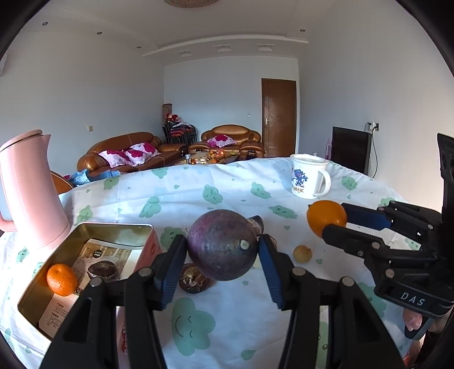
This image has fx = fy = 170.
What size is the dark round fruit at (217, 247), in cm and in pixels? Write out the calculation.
Real size ~ 4.5 cm
Edges: (193, 262), (252, 227)
Apparent size = sqrt((252 - 193)**2 + (262 - 227)**2) = 69 px
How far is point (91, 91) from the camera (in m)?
1.848
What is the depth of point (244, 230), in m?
0.109
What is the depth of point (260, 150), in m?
3.313
